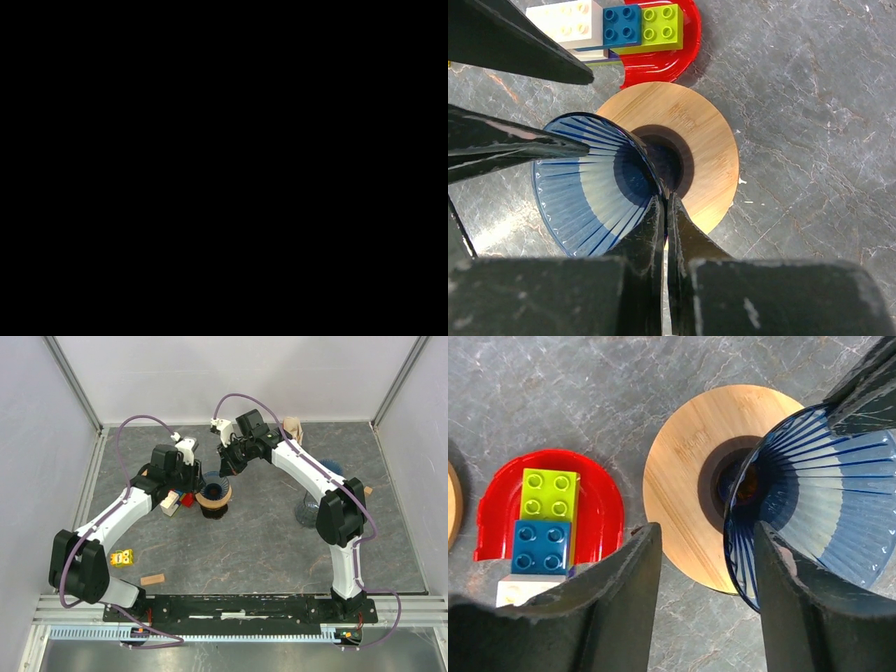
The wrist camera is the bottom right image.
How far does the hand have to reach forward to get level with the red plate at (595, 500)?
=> Measured along the approach axis, the fingertips are short of the red plate at (595, 500) by 72 mm.
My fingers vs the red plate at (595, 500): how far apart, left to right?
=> The lateral shift required before the jaws line up with the red plate at (595, 500) is 79 mm left.
